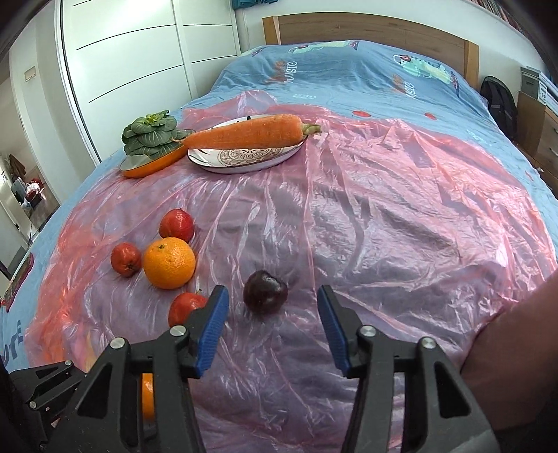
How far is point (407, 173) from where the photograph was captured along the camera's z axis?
21.1cm

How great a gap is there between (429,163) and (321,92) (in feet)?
1.63

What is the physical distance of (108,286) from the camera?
0.16 m

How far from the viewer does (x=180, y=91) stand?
963 millimetres

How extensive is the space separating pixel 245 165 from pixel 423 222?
0.670ft

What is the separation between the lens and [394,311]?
4.57 inches

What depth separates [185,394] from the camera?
4.7 centimetres

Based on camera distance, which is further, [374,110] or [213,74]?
[213,74]

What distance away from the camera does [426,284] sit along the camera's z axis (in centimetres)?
11.8

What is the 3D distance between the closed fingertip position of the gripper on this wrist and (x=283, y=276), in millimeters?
21

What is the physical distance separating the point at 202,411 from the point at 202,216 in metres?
0.17

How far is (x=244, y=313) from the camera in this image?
137 mm

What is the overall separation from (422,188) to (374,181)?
57 mm

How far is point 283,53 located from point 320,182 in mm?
1047

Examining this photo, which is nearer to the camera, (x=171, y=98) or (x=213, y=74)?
(x=171, y=98)

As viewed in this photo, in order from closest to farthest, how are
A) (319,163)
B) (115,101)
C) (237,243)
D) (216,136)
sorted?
(237,243) < (319,163) < (216,136) < (115,101)

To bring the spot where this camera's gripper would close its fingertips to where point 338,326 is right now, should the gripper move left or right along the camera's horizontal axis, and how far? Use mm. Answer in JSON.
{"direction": "right", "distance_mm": 26}

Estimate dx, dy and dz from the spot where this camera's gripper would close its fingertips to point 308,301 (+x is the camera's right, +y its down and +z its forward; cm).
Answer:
(2.2, 0.7, 0.4)

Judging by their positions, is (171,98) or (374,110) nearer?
(374,110)

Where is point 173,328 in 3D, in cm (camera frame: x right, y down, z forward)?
(-4.1, 3.9, 7.6)

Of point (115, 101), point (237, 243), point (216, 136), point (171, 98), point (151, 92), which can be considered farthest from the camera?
point (171, 98)

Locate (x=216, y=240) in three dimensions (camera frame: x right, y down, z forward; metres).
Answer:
(-0.049, 0.006, 0.184)

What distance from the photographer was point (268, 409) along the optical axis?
3.65 inches

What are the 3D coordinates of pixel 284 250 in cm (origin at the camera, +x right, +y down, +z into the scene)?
(0.9, 1.2, 16.0)

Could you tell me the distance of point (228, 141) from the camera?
0.928 feet

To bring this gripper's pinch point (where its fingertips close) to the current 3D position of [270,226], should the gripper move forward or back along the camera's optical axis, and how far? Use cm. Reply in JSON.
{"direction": "forward", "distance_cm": 5.1}

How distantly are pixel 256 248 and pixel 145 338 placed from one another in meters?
0.12
